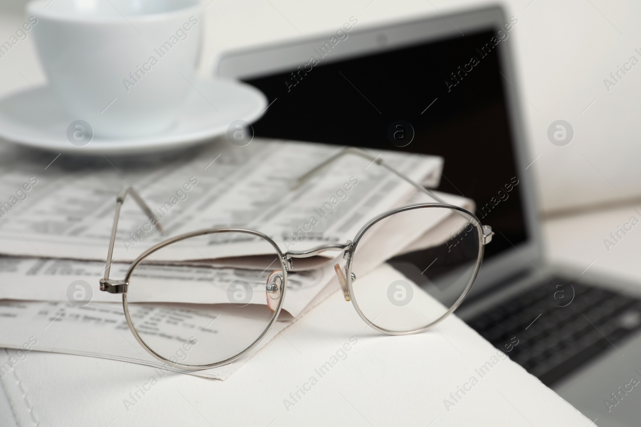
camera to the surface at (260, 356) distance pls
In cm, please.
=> 23.3
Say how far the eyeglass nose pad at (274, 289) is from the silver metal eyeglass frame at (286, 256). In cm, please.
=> 1.3
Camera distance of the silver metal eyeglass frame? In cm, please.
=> 24.9
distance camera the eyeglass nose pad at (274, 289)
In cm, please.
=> 24.3
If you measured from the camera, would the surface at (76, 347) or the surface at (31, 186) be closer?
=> surface at (76, 347)
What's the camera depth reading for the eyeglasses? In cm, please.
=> 25.1
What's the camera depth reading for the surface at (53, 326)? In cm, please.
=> 24.3
